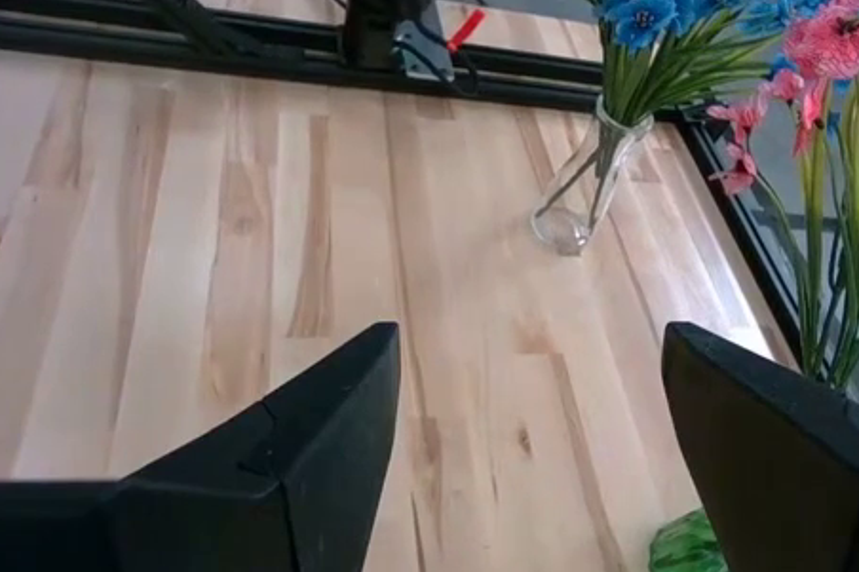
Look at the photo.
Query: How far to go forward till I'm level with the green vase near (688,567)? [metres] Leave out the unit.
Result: 0.196
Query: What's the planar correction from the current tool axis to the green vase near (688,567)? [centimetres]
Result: right: 11.5, down: 26.8
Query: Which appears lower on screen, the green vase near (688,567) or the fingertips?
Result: the green vase near (688,567)
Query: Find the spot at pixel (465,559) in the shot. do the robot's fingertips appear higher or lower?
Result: higher
